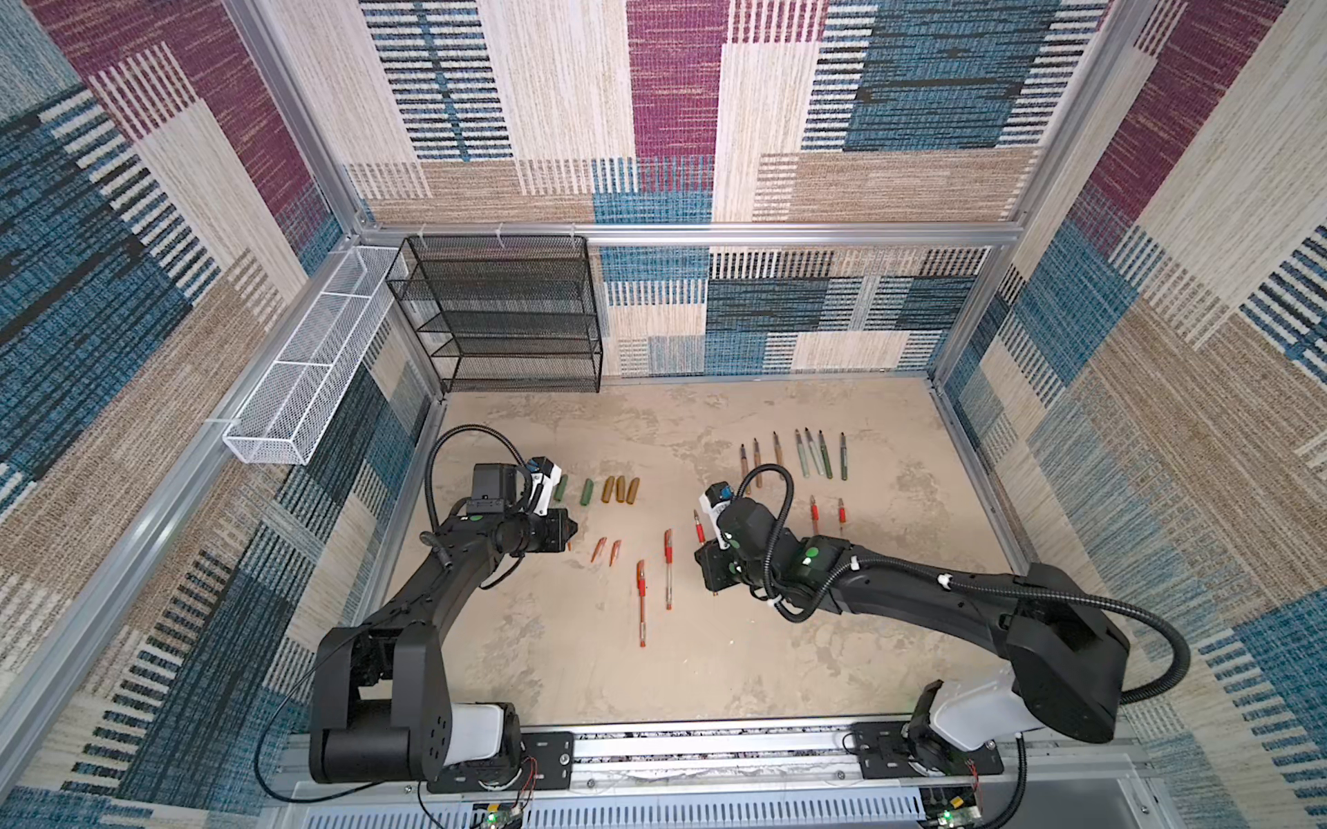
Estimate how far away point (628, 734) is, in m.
0.782
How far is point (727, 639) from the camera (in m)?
0.853
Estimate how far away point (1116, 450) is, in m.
0.775
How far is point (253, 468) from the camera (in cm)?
72.4
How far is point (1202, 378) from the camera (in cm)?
64.6
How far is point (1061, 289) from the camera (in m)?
0.873
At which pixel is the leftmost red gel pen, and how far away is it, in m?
(642, 584), 0.910 m
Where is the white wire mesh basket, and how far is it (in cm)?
(287, 415), 71.9 cm
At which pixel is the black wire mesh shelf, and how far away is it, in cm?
(495, 313), 111.2 cm
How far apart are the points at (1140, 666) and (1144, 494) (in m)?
0.250
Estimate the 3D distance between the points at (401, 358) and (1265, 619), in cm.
140.7
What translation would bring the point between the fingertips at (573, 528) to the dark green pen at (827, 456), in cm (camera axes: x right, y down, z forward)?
49.0, -11.4, 18.5
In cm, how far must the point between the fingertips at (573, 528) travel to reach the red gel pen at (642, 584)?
15.5
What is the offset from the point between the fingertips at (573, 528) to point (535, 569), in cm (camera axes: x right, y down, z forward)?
-7.6, 8.3, 4.5
